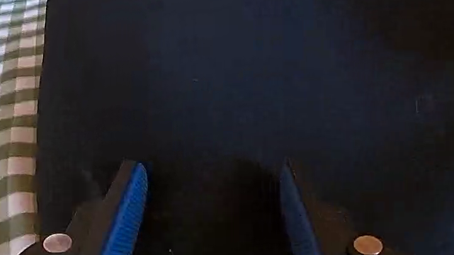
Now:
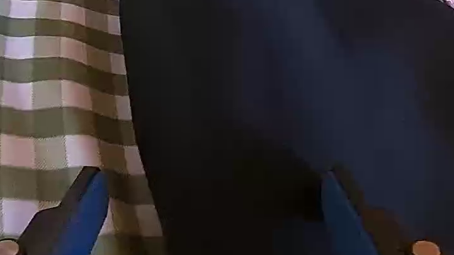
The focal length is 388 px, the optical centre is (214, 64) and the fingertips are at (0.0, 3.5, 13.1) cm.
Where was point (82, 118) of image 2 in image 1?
[22, 180]
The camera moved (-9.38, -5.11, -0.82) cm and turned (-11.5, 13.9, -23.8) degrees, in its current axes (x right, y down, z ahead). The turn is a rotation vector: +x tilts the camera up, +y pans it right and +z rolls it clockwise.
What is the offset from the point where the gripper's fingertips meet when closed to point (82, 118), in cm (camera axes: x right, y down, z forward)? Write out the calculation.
In image 1: (22, 180)
Lens distortion: too large to triangulate
Depth: about 16.7 cm
Right of the camera: about -5.9 cm
Down from the camera: about 2.4 cm
Offset = (right, down, depth) - fingertips = (-5.9, 2.4, 16.7) - (0.0, 3.5, 13.1) = (-5.9, -1.1, 3.6) cm
Would the fingertips close on that exact spot? no
